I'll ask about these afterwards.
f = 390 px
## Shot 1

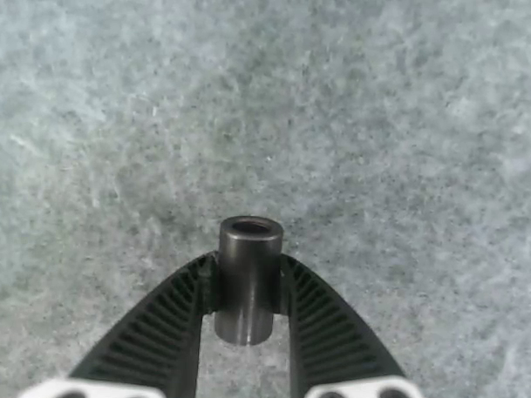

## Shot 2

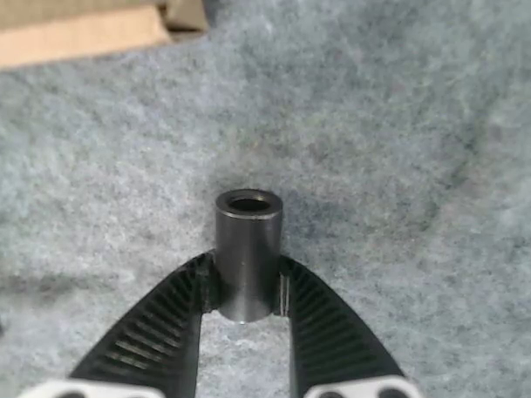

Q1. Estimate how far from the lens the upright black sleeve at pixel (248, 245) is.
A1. Around 10.2 cm.

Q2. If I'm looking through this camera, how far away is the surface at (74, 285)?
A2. Around 13.0 cm.

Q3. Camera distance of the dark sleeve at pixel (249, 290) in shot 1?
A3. Around 11.2 cm.

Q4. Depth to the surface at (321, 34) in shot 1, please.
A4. Around 12.3 cm.

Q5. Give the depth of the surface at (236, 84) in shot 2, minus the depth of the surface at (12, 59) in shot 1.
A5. -2.5 cm.

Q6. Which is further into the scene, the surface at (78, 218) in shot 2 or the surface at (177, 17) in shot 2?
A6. The surface at (78, 218) in shot 2.

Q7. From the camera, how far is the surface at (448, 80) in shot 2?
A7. Around 10.2 cm.

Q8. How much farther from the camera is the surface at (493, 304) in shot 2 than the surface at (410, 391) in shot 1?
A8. 5.0 cm.

